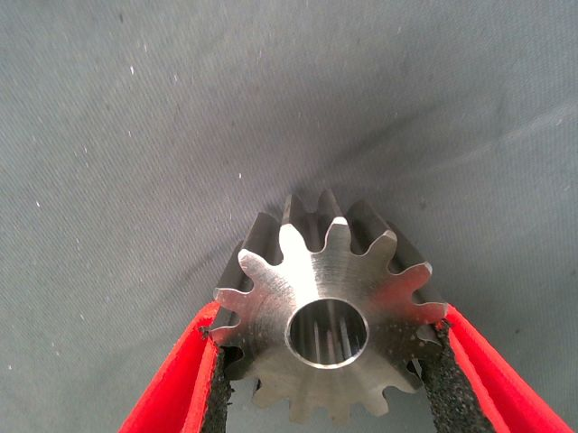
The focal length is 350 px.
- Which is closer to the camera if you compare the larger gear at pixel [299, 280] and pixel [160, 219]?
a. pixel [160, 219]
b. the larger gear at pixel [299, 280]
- b.
